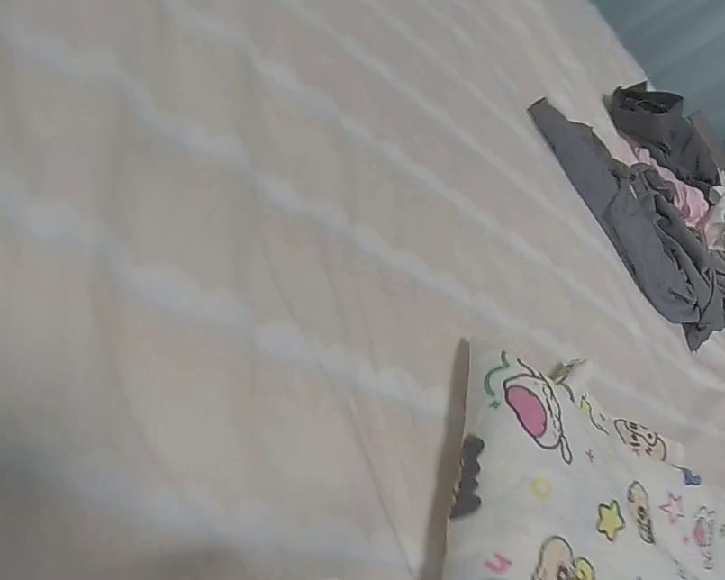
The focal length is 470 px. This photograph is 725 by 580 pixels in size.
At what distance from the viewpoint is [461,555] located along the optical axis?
17.0cm

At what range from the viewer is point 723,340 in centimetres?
55.4

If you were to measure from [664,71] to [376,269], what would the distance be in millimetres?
1716

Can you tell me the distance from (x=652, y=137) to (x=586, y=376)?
531mm

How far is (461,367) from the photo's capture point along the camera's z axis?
0.259 metres

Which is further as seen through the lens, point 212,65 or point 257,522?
point 212,65

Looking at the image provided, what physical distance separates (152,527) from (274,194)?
15.7 centimetres

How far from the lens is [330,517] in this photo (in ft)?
0.598

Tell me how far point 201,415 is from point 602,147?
0.526 meters

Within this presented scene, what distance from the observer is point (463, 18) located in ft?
1.561

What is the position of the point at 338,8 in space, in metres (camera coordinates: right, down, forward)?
(-0.032, -0.212, 0.350)

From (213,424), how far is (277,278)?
0.073 meters

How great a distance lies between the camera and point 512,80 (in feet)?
1.577

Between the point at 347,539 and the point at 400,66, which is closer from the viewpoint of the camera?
the point at 347,539

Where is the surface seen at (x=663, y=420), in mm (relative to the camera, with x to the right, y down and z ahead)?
(273, 120, 360)

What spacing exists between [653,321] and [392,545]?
40.0 cm

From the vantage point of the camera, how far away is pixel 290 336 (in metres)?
0.215

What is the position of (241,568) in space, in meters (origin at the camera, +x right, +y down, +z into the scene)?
(-0.049, 0.094, 0.156)

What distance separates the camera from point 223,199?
0.751 ft

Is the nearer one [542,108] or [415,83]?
[415,83]

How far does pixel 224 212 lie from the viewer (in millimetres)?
226

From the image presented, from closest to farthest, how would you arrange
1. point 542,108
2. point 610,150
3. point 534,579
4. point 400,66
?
point 534,579 < point 400,66 < point 542,108 < point 610,150

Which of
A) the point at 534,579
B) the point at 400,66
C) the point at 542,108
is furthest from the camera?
the point at 542,108
